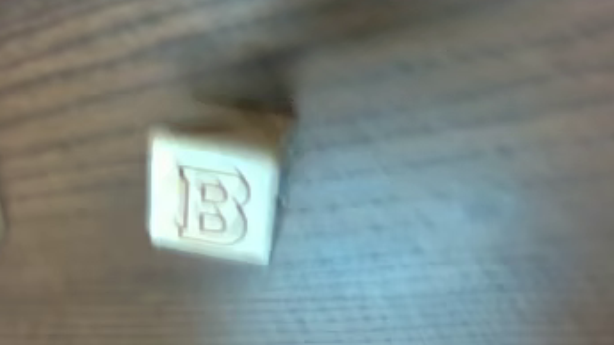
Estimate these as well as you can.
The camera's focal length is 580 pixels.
Q: is the spot at (x=250, y=72) closer than 11 cm to the camera
True or false?
A: false
Q: Camera distance of the spot at (x=483, y=105)?
A: 15.0 cm
Q: what depth is the spot at (x=458, y=56) at
A: 14.6 cm
Q: the depth at the spot at (x=234, y=40)?
A: 15.0 cm
Q: What distance separates the spot at (x=234, y=40) from the spot at (x=397, y=32)?
A: 4.2 cm
